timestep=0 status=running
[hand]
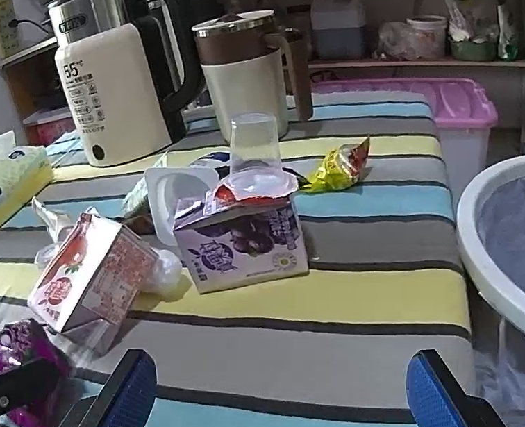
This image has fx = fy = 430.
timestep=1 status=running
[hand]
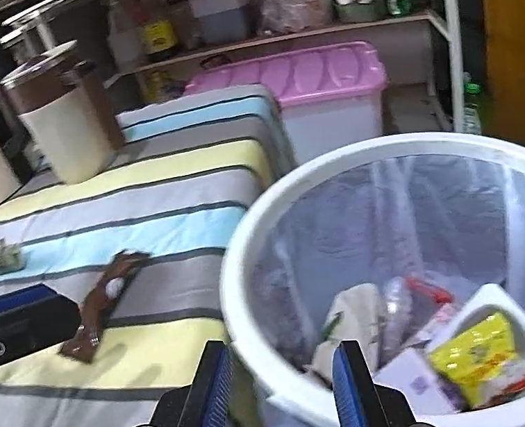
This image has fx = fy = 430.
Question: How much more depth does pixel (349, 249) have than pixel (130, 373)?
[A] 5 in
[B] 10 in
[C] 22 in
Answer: A

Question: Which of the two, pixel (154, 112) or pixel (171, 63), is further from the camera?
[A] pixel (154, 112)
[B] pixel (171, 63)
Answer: B

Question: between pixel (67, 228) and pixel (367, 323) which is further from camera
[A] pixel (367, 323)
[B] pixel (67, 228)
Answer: B

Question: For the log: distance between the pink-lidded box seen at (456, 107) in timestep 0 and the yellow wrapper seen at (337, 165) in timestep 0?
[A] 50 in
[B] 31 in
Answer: B

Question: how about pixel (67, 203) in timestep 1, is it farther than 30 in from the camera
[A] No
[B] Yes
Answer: A

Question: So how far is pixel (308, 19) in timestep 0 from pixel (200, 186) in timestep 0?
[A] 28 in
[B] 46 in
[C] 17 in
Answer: B

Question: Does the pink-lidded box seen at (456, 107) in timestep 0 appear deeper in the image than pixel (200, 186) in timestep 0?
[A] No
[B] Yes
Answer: B

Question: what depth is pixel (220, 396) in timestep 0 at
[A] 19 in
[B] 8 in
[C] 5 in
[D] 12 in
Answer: B

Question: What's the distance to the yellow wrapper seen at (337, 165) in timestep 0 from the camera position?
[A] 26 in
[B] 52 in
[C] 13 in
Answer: C

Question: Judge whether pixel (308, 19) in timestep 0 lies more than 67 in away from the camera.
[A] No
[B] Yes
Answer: A

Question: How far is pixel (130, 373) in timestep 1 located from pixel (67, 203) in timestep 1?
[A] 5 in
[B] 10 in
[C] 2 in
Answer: B

